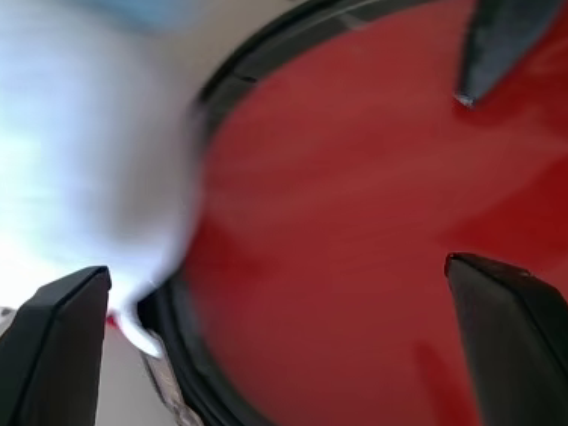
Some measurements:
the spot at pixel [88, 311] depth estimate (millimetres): 109
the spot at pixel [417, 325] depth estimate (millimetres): 172
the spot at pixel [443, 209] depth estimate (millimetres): 186
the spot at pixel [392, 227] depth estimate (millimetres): 184
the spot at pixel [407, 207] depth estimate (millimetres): 187
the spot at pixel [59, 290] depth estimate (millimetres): 103
